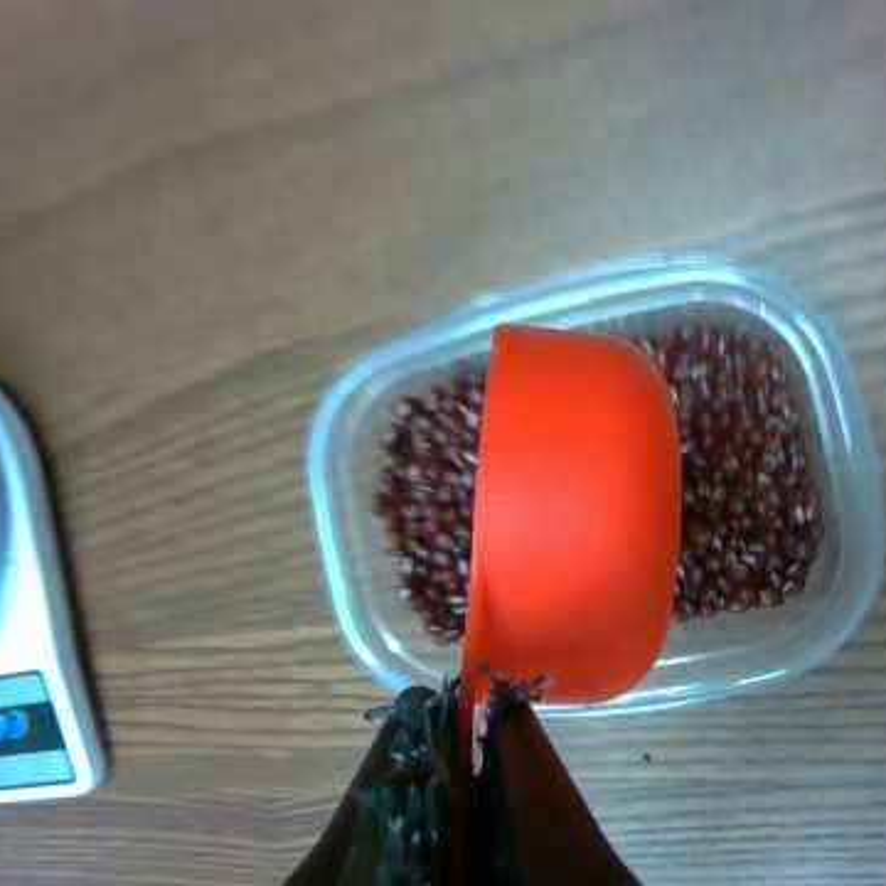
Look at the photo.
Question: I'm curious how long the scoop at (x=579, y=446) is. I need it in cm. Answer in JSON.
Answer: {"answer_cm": 5.7}

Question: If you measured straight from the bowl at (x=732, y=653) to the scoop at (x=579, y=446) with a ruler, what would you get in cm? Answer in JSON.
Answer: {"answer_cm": 12.4}

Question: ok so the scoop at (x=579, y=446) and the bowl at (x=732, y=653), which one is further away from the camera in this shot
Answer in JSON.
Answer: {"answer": "bowl"}

